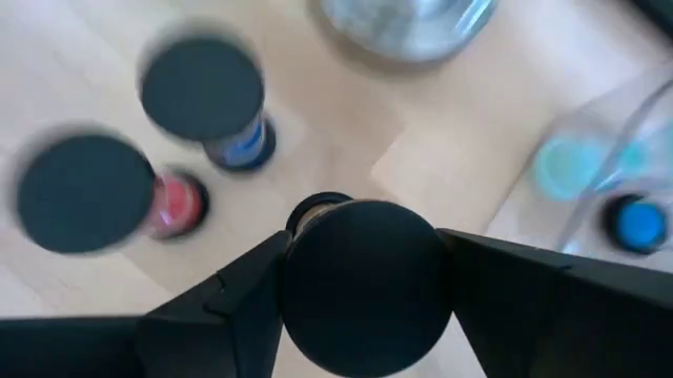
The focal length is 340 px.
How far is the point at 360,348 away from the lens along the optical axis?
0.091 m

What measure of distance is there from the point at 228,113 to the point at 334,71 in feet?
0.417

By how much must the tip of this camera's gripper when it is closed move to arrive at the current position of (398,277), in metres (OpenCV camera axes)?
(0.006, 0.006, -0.017)

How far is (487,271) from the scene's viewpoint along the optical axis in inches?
3.00

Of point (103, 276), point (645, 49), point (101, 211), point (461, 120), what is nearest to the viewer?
point (101, 211)

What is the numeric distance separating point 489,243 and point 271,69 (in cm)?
19.5

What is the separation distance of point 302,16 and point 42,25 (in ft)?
0.553

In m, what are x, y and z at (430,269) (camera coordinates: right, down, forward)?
(0.026, 0.022, 0.094)

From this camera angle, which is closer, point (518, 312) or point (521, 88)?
point (518, 312)

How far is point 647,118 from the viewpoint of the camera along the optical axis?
0.868 feet

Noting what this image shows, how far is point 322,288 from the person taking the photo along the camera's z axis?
0.296 ft

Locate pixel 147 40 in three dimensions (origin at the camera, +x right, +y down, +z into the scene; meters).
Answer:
(-0.125, -0.099, 0.227)

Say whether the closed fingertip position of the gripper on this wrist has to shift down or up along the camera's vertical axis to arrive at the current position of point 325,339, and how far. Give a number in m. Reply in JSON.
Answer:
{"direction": "down", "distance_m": 0.021}

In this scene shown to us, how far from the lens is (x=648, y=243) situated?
23.5cm

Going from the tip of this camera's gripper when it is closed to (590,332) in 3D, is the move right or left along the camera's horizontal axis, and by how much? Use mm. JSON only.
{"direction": "right", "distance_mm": 27}

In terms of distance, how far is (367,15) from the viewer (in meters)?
0.210

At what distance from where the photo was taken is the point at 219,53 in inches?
5.25

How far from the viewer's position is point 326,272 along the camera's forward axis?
0.298 ft

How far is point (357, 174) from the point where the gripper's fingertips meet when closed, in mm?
129

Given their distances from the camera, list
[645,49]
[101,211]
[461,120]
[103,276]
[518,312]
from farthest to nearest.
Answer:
[645,49] → [461,120] → [103,276] → [101,211] → [518,312]

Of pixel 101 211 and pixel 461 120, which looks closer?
pixel 101 211

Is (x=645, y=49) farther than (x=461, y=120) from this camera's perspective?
Yes

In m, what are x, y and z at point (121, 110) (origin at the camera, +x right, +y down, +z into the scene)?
(-0.139, -0.050, 0.221)

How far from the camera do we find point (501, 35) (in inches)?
10.13

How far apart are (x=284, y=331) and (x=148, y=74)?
0.549 feet

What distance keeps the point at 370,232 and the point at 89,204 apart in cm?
10.2

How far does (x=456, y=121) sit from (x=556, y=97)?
8.4cm
